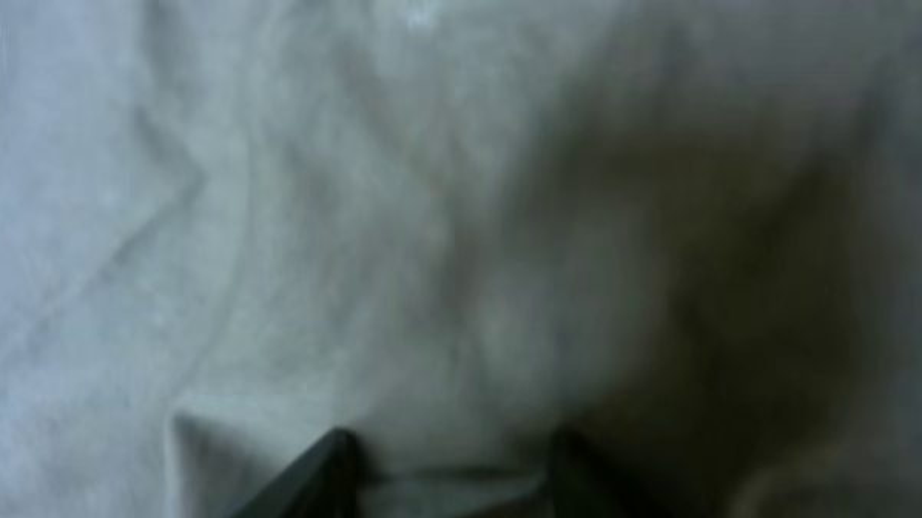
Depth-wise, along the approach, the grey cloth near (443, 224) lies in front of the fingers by two centimetres.
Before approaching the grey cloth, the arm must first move zero centimetres left and four centimetres up.
